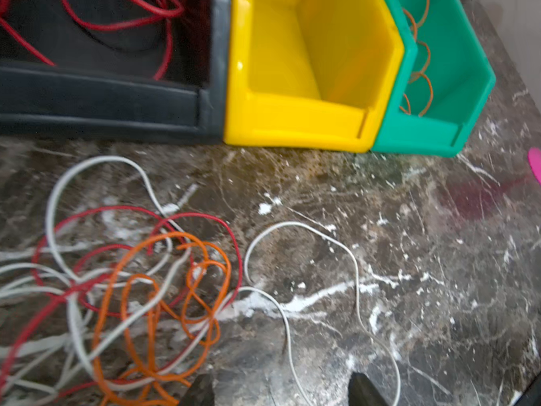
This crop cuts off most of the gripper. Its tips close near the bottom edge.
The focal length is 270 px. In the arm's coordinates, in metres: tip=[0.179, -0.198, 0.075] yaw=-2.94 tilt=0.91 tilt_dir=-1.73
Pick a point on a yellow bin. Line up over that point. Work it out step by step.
Yellow bin: pixel (316, 51)
Where the gripper would land: (229, 374)
Gap right in the picture ≈ 0.060 m
Gap up in the picture ≈ 0.252 m
Picture right, in the arm's axes = (cos(yaw), sin(yaw)) = (cos(-2.94), sin(-2.94)) = (-0.980, -0.200)
Picture up, in the arm's axes = (-sin(yaw), cos(yaw)) = (0.200, -0.980)
Move = gap right * picture right + gap up * picture up = 0.060 * (-0.980, -0.200) + 0.252 * (0.200, -0.980) = (-0.008, -0.259) m
Goal = tip + move = (0.179, -0.198) + (-0.008, -0.259) = (0.171, -0.457) m
Distance to move = sqrt((-0.008)^2 + (-0.259)^2) = 0.259 m
Lined up before moving (within 0.02 m)? 0.259 >= 0.02, so no
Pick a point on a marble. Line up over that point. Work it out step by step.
Marble: pixel (487, 260)
Where the gripper would land: (229, 374)
Gap right in the picture ≈ 0.278 m
Gap up in the picture ≈ 0.095 m
Picture right, in the arm's axes = (cos(yaw), sin(yaw)) = (cos(-2.94), sin(-2.94)) = (-0.980, -0.200)
Picture up, in the arm's axes = (-sin(yaw), cos(yaw)) = (0.200, -0.980)
Move = gap right * picture right + gap up * picture up = 0.278 * (-0.980, -0.200) + 0.095 * (0.200, -0.980) = (-0.253, -0.149) m
Goal = tip + move = (0.179, -0.198) + (-0.253, -0.149) = (-0.074, -0.347) m
Distance to move = sqrt((-0.253)^2 + (-0.149)^2) = 0.294 m
Lined up before moving (within 0.02 m)? 0.294 >= 0.02, so no
